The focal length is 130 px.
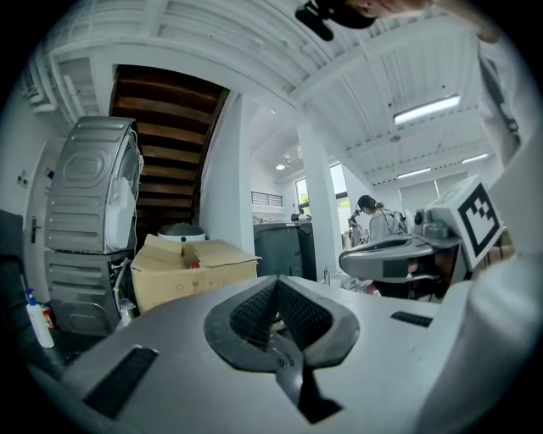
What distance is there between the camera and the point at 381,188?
446.0 centimetres

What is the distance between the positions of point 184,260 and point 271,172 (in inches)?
290.04

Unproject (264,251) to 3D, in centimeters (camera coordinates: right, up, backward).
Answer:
(-7.4, -31.0, -105.5)

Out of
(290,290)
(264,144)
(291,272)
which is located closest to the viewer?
(290,290)

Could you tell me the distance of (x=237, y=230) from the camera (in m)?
0.852

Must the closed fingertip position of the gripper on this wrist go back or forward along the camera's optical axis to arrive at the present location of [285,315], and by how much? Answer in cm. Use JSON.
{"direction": "back", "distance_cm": 2.2}

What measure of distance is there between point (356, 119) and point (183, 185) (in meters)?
2.977

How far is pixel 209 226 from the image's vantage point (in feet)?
5.156

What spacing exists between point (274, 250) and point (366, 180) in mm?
4665

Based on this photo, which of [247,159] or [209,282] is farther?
[247,159]

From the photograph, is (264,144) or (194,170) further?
(264,144)

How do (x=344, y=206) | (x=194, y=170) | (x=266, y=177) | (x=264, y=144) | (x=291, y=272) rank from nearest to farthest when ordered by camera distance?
(x=291, y=272) < (x=194, y=170) < (x=264, y=144) < (x=344, y=206) < (x=266, y=177)

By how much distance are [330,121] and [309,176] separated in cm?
120.7

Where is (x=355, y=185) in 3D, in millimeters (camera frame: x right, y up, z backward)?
(3693, 1337, -5117)

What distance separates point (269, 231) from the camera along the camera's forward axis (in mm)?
1097

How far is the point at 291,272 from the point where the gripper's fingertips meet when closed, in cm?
117.7

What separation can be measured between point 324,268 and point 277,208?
614.6 centimetres

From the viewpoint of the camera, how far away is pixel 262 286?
0.301ft

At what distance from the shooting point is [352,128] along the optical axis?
1790mm

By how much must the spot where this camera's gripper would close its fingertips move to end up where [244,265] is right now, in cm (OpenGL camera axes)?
(-13.6, -17.8, -43.7)

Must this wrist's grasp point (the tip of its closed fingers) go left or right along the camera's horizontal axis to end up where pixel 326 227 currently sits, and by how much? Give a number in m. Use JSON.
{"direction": "right", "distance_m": 0.532}

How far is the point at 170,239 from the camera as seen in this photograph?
1.041 m

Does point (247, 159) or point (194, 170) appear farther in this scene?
point (194, 170)

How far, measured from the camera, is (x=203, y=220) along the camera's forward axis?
1943 mm

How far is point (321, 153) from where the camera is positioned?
1350mm

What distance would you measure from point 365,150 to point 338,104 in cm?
130.4

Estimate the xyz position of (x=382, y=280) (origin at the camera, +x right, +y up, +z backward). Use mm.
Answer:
(113, -68, -100)
